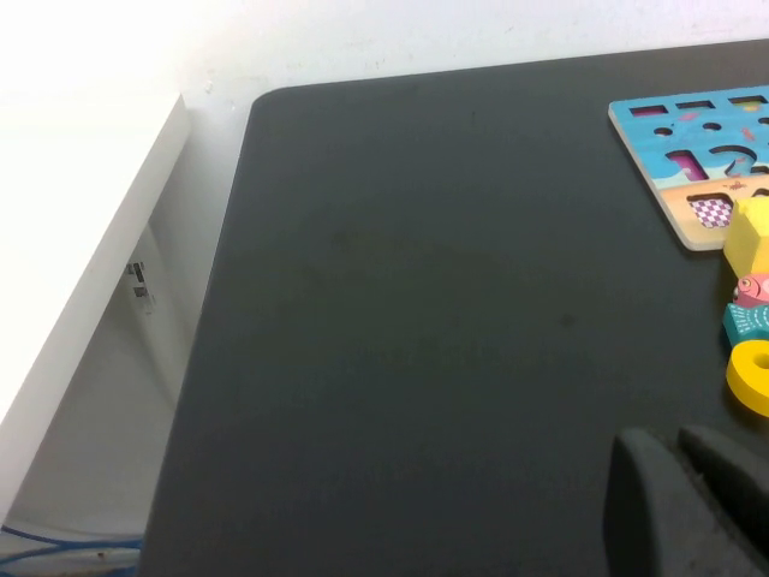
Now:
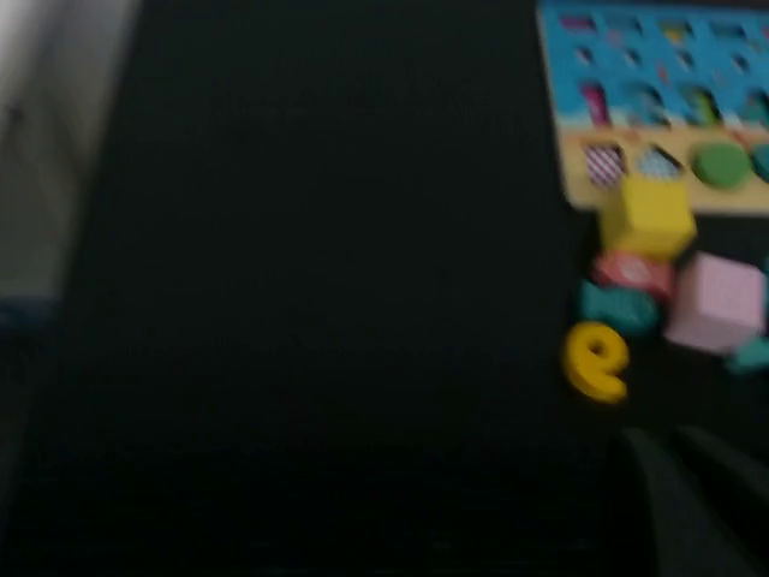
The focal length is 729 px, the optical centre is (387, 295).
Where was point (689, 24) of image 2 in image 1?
[763, 98]
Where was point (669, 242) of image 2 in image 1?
out of view
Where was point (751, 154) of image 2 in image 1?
out of view
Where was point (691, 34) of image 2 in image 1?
[767, 104]
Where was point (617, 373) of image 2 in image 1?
out of view
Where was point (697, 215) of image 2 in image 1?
out of view
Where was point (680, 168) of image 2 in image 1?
out of view
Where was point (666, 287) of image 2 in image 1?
out of view
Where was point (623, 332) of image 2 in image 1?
out of view
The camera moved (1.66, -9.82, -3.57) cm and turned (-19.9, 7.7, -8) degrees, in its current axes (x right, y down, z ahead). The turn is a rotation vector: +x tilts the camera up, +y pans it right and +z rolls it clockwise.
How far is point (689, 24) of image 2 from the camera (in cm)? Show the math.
Same point in image 1: (763, 98)
Lens distortion: small
With the camera's turn undone = (763, 98) rotated by (19.9, -7.7, 8) degrees = (736, -132)
Shift in y = -132 − 24 = -156 px
Pixels from centre = -132 − 295 = -427 px
Depth = (focal length × move down − pixels from centre × move ahead) ÷ shift = (729 × (-9.82) − (-427) × (-3.57)) ÷ (-156) = (-7158.78 − 1524.39) ÷ (-156) = -8683.17 ÷ (-156) = 55.7 cm
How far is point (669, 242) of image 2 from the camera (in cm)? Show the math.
Same point in image 1: out of view, so can't triangulate
Depth ≈ 41.3 cm
